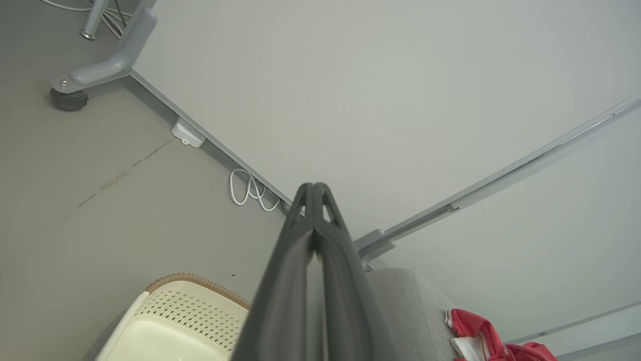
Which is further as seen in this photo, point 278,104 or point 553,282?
point 553,282

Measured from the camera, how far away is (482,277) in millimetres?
1015

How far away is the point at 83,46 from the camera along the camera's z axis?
0.659 m

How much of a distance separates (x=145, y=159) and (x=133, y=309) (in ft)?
1.439

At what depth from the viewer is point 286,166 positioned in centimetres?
78.7

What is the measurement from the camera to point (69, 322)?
356mm

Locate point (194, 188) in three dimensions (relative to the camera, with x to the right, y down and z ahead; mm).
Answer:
(-357, 44, 681)

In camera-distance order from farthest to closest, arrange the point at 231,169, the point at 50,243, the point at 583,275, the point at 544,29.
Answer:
1. the point at 583,275
2. the point at 231,169
3. the point at 544,29
4. the point at 50,243

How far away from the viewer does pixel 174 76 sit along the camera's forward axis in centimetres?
65.2

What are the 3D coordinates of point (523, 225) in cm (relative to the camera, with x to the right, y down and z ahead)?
(71.3, 18.7, 84.6)

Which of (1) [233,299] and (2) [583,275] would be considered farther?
(2) [583,275]

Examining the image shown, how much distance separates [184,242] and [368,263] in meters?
0.710

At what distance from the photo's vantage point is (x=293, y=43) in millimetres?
592

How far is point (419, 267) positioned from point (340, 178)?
1.829 feet

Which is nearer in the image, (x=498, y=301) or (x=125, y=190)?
(x=125, y=190)

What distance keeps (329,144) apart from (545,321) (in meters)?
1.412

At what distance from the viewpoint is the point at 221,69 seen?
2.081ft

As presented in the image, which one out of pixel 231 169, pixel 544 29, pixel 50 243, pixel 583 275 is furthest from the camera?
pixel 583 275

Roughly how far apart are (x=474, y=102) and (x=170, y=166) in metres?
0.835

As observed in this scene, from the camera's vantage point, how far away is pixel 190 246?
580 mm

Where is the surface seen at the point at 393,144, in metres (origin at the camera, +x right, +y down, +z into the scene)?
(0.212, -0.085, 0.722)

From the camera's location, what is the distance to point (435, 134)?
2.283 ft

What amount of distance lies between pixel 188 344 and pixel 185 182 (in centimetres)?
39.4
